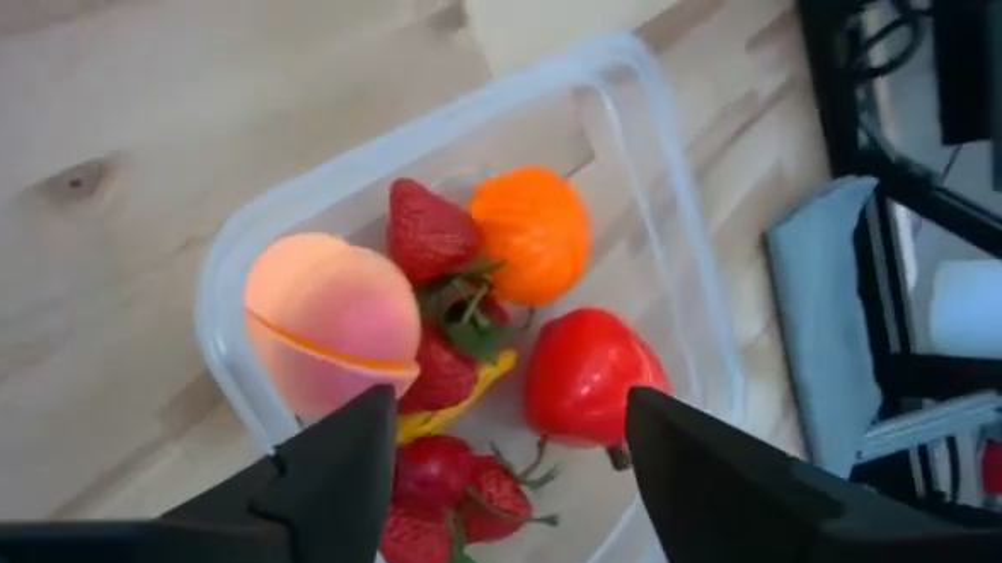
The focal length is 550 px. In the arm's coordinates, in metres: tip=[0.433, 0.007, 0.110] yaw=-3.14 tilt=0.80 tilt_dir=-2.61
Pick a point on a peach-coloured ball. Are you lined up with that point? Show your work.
Peach-coloured ball: pixel (333, 311)
Going straight down, the gripper lands at: (301, 377)
Offset right in the image ≈ -0.014 m (as if seen from straight overhead; perspective puts the point's pixel right of the landing spot)
Offset up in the image ≈ 0.020 m
Image right, in the arm's axes = (cos(yaw), sin(yaw)) = (cos(-3.14), sin(-3.14)) = (-1.000, -0.002)
Image up, in the arm's axes = (-sin(yaw), cos(yaw)) = (0.002, -1.000)
Move = offset right × image right + offset up × image up = -0.014 × (-1.000, -0.002) + 0.020 × (0.002, -1.000) = (0.014, -0.020) m
New position = tip + move = (0.433, 0.007) + (0.014, -0.020) = (0.447, -0.013) m
Length of the move = √(0.014² + (-0.020)²) = 0.024 m
Lined up (within 0.02 m)? 0.024 ≥ 0.02, so no
